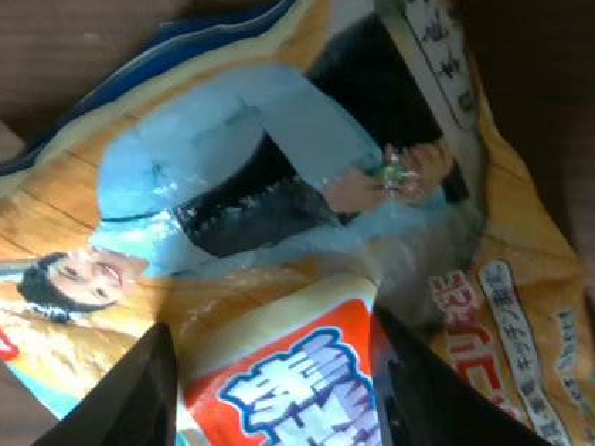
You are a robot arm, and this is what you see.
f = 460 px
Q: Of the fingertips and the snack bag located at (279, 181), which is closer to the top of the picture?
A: the snack bag located at (279, 181)
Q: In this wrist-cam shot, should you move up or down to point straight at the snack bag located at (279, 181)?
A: up
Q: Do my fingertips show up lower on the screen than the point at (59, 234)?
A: yes
